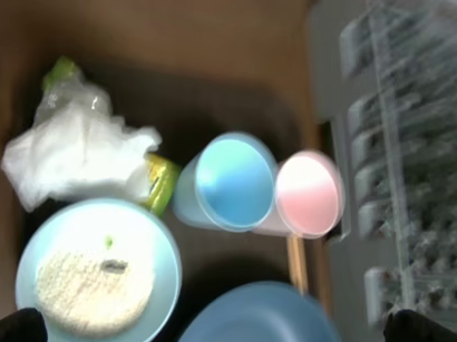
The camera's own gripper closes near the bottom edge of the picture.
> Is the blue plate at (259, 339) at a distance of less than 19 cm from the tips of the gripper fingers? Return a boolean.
false
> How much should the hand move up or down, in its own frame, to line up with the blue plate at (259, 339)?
22.4 cm down
